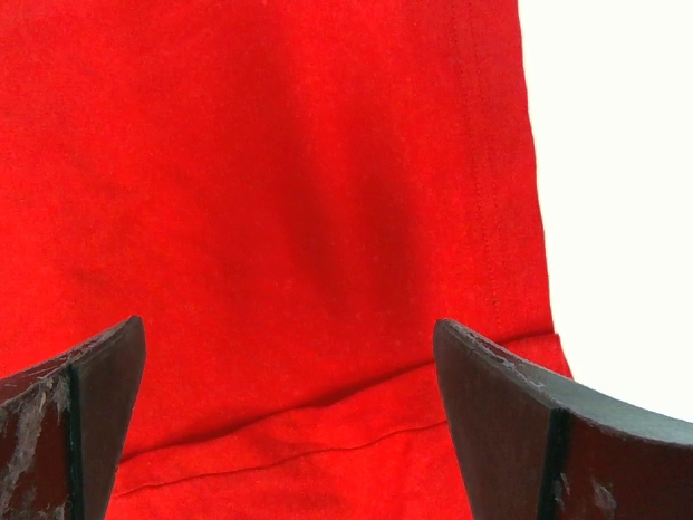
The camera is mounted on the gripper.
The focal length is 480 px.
The camera sees the surface at [327, 141] at a depth of 198 millimetres.
The surface at [396, 315] has a depth from the camera of 207 millimetres.
The camera sees the surface at [400, 425] at a depth of 212 millimetres.
The surface at [145, 472] has a depth from the camera of 221 millimetres.
In the real scene, the surface at [400, 425] and the surface at [445, 200] are separated by 99 millimetres, point to point.
In camera coordinates, the surface at [0, 346] has a depth of 217 millimetres.
A string stretched from the surface at [0, 346] to the surface at [327, 141] would measure 184 millimetres.
